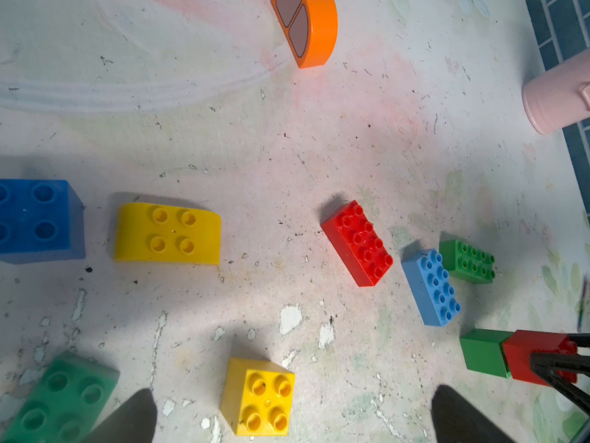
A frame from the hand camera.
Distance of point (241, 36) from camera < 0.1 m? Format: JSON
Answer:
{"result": false}
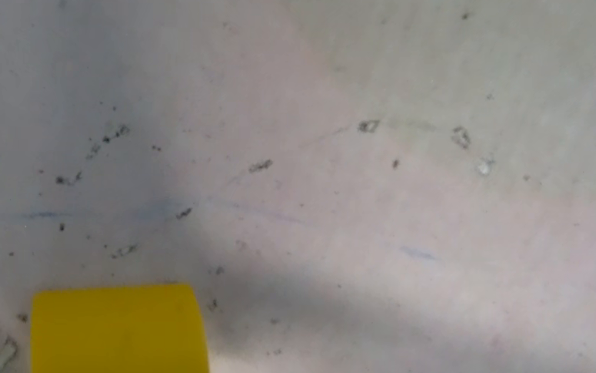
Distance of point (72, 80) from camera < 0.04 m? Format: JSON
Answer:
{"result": false}
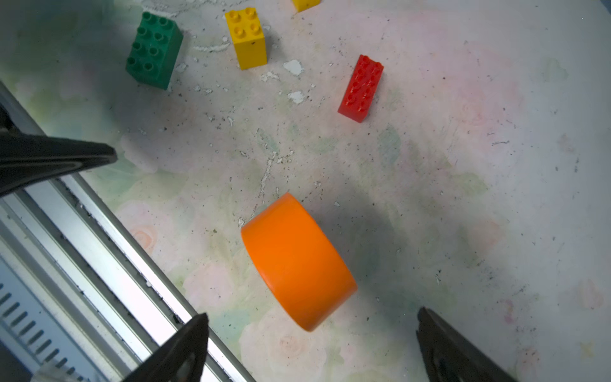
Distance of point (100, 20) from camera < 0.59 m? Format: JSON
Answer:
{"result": true}
